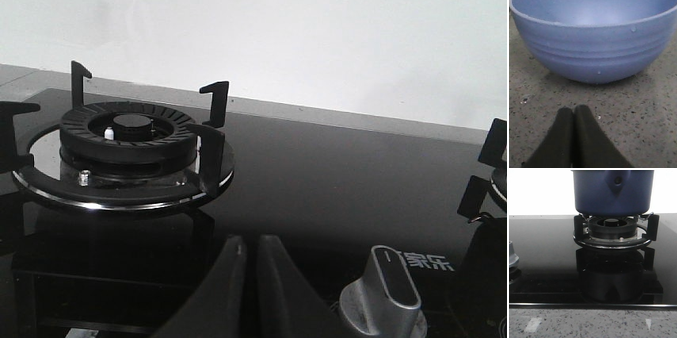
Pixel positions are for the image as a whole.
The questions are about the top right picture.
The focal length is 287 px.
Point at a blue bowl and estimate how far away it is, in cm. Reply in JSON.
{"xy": [596, 26], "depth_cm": 18.6}
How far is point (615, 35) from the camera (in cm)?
19.1
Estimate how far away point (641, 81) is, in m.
0.259
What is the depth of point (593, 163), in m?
0.074
